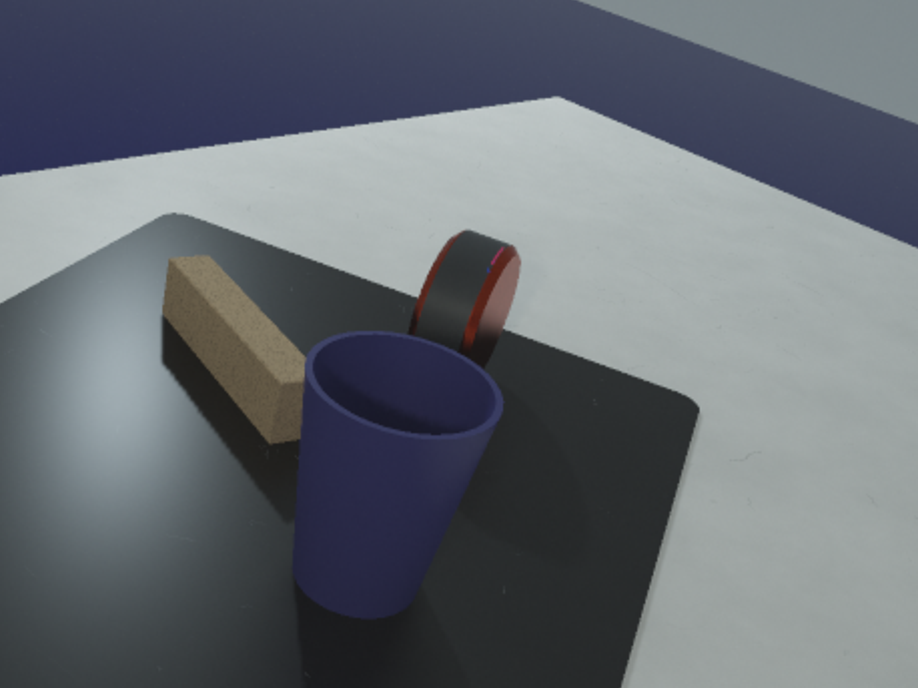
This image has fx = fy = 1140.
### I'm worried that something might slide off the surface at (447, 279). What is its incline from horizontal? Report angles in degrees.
48

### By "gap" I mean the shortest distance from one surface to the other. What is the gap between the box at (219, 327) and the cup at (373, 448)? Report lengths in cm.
6

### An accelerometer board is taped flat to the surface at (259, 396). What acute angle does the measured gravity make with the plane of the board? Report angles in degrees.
0

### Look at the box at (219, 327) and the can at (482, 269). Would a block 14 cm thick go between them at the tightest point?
Nope

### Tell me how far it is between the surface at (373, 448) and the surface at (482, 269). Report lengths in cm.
21

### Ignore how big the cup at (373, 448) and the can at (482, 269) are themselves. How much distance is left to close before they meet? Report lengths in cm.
11

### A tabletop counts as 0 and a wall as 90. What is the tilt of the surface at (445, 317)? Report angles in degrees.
74

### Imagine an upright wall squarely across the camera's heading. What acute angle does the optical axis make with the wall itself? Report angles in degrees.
63

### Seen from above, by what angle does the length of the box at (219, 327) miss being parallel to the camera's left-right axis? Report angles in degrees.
54

